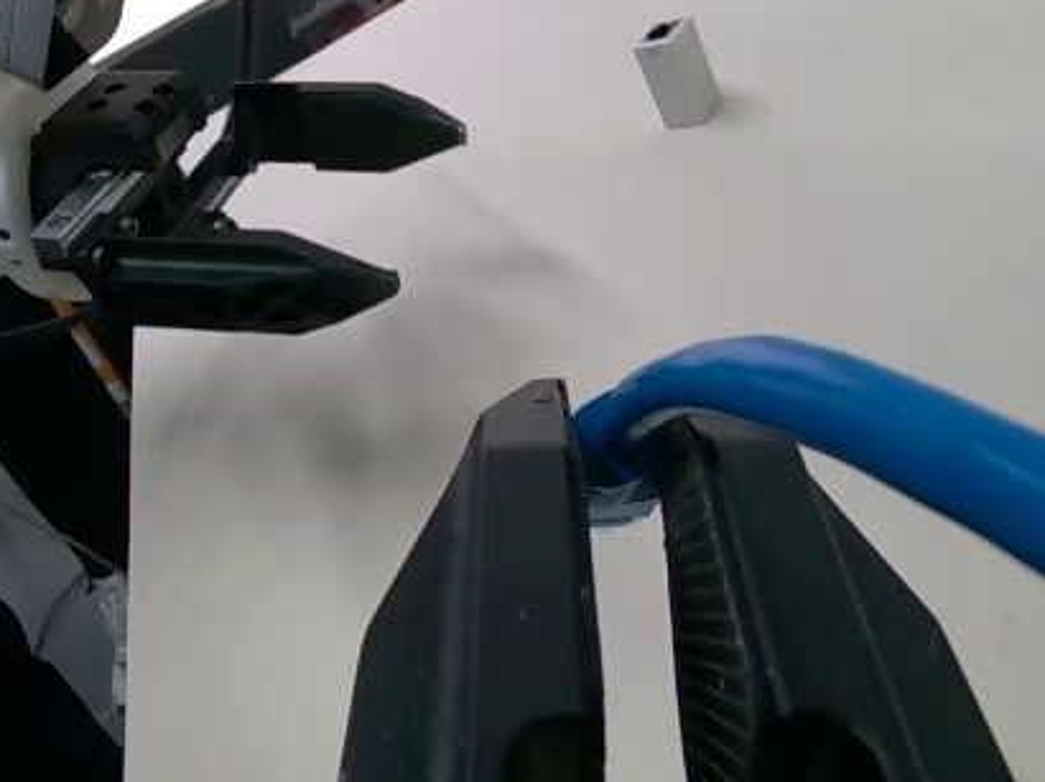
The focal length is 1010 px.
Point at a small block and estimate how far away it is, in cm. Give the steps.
Pixel: (674, 67)
Edges: (648, 86), (710, 61)
Span in pixels = sqrt((710 - 648)^2 + (86 - 61)^2) = 67 px
Real span ≈ 2.4 cm
Distance from the camera = focal length * real span / span in pixels = 1010 * 2.4 / 67 = 36.2 cm
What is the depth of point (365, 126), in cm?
33.3
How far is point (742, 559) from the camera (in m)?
0.069
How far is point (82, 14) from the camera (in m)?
0.265
